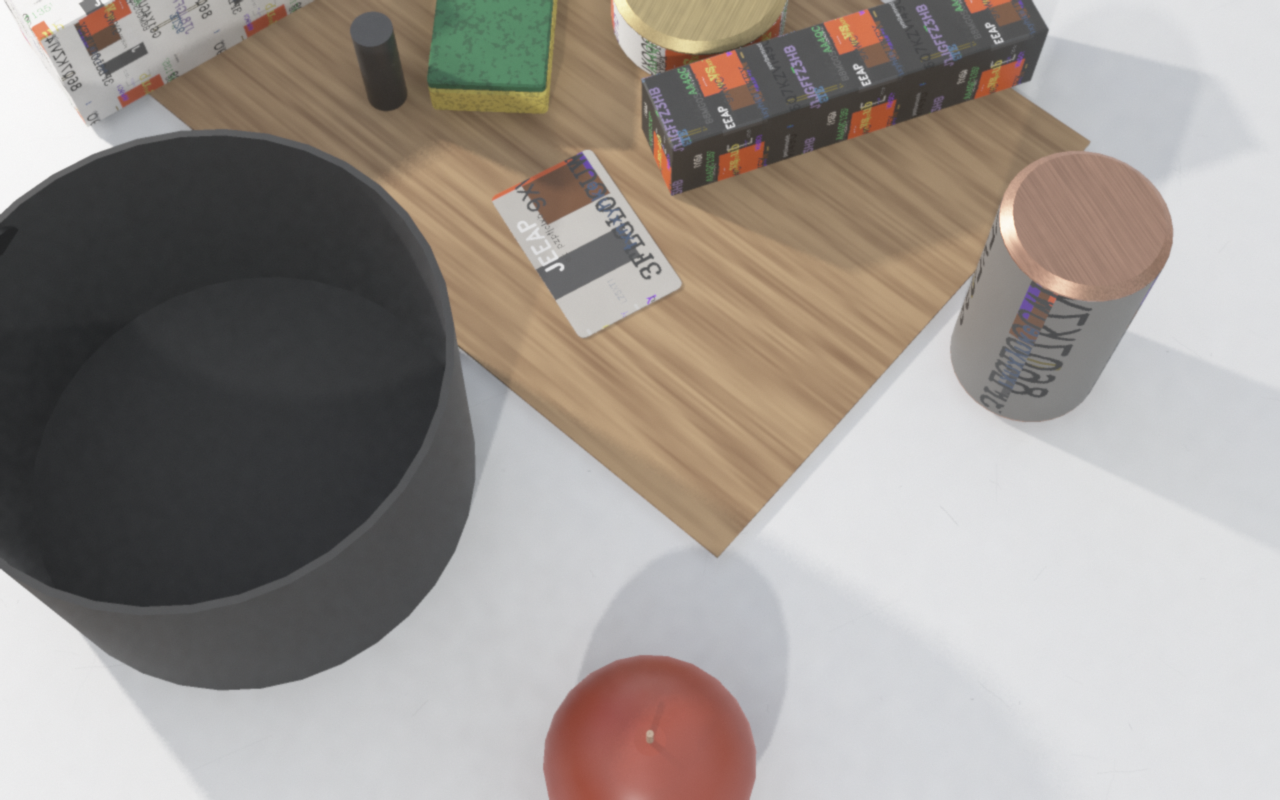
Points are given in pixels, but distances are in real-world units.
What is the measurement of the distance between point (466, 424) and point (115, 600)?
0.167 meters

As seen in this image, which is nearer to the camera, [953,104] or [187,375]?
[187,375]

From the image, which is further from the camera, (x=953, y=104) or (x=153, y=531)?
(x=953, y=104)

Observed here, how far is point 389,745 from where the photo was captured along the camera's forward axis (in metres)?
0.666

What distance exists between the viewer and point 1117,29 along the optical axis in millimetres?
811

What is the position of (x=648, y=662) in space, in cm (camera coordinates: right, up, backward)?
(0.3, -9.8, -61.7)

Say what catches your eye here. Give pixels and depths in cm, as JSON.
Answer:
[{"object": "box", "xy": [833, 84], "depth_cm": 74.5}, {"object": "cylinder", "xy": [379, 60], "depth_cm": 75.3}]

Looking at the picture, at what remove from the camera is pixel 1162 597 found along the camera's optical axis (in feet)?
2.266

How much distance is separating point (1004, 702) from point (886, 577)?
7.0 cm

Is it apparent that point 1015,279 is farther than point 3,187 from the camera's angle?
No

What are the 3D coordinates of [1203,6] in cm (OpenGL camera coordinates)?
(28.0, 19.5, -81.7)

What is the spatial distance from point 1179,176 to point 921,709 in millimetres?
290

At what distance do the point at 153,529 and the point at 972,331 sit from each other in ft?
1.170

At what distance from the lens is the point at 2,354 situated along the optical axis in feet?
2.201

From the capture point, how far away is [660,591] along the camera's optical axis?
0.693 metres

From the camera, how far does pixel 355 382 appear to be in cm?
72.9

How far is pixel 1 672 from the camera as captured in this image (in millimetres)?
679

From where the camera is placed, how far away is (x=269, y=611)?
591mm
